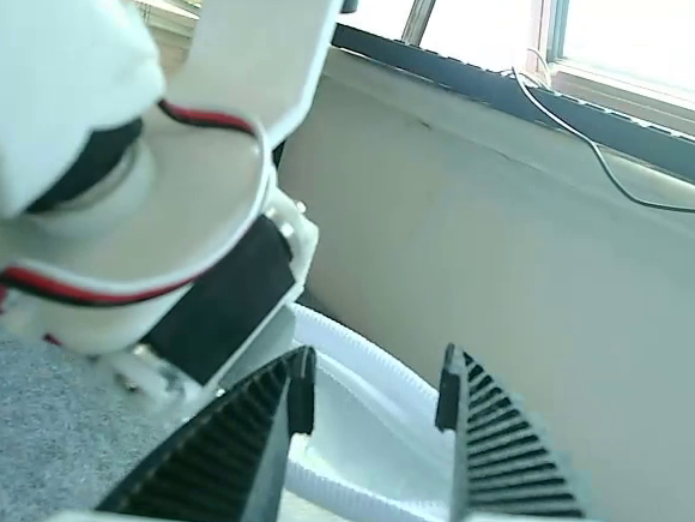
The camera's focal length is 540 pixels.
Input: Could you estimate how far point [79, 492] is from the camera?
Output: 31.5 centimetres or so.
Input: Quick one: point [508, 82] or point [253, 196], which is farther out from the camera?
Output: Point [508, 82], I'd say.
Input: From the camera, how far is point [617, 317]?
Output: That's 38.8 centimetres.
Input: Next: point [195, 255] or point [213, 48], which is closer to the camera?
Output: Point [195, 255] is closest.
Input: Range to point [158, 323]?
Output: Looks like 9.7 centimetres.
